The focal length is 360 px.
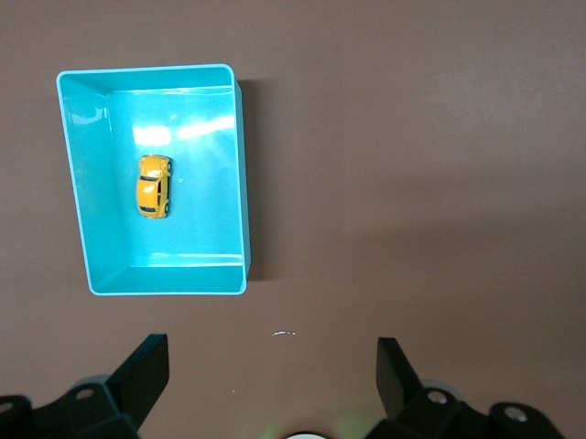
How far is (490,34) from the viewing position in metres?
0.531

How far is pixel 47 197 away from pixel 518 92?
2.605 feet

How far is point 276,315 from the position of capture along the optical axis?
0.639 meters

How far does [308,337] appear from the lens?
25.42 inches

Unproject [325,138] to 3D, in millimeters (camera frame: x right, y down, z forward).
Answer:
(48, -137, 571)

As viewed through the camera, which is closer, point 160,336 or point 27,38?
point 160,336

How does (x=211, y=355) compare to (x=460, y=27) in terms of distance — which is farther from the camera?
(x=211, y=355)

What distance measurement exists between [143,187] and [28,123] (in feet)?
0.739

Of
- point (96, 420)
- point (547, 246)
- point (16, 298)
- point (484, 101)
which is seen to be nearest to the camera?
point (96, 420)

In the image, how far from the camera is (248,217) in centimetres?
60.2

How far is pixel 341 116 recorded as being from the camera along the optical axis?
56.3cm

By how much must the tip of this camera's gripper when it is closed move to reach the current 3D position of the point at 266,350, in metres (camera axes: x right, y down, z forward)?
(-0.043, 0.173, 0.490)

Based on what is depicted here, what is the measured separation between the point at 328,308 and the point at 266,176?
25.7cm

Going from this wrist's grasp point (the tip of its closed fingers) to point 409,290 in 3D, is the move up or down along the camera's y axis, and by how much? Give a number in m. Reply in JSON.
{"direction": "down", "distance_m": 0.055}

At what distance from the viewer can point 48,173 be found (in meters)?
0.599

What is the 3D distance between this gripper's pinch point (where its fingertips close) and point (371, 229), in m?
0.460

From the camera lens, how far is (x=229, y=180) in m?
0.593

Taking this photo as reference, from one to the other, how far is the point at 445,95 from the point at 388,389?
0.534m

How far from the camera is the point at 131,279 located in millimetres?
592

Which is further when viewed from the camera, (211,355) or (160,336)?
(211,355)

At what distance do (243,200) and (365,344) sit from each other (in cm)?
34.4

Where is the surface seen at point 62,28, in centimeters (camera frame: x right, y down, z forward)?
(-36.4, -30.4, 54.9)

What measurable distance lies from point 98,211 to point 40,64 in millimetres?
255

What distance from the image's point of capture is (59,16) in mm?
546

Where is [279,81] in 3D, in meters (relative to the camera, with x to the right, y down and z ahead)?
(-0.025, -0.223, 0.556)

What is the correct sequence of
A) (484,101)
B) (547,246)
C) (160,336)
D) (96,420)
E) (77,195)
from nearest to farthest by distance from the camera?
(96,420) < (160,336) < (77,195) < (484,101) < (547,246)

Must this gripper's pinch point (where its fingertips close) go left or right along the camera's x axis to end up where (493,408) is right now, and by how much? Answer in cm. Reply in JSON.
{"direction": "right", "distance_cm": 6.7}
